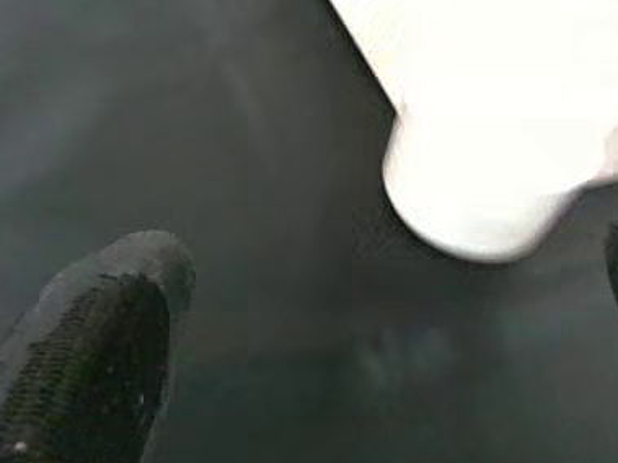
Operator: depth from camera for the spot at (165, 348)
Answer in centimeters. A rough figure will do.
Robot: 9 cm
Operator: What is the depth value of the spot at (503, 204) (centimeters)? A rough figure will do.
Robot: 18 cm
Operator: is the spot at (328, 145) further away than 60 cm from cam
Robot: Nope
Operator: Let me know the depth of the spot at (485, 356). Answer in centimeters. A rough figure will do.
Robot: 19 cm
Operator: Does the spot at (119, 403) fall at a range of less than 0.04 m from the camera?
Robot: Nope
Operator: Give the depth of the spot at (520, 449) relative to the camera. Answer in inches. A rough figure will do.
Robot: 7 in
